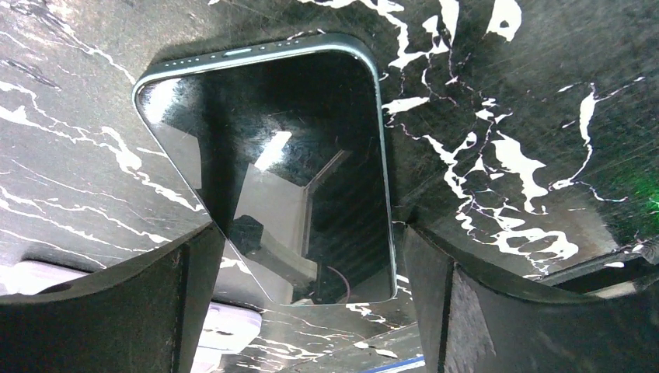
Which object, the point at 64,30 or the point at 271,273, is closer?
the point at 64,30

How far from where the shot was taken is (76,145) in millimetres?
122

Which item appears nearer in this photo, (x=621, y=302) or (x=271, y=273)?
(x=621, y=302)

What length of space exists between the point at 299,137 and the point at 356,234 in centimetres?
5.4

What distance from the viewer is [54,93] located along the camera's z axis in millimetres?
105

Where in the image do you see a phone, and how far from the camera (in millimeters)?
(311, 171), 115 millimeters

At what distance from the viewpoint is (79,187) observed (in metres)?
0.140

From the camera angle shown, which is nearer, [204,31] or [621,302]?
[621,302]

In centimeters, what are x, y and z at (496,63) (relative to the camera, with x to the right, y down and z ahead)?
(4.4, -3.4, 8.9)

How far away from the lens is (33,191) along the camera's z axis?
0.144m

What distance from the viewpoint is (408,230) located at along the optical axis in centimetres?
14.2

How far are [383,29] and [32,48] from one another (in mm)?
98

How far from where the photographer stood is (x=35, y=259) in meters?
0.193

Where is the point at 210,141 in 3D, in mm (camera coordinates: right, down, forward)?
(-38, -15, 108)

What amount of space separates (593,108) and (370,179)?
0.069m

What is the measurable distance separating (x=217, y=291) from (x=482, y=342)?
174 mm

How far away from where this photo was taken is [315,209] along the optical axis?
13.0 cm

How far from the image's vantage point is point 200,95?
9.5 cm
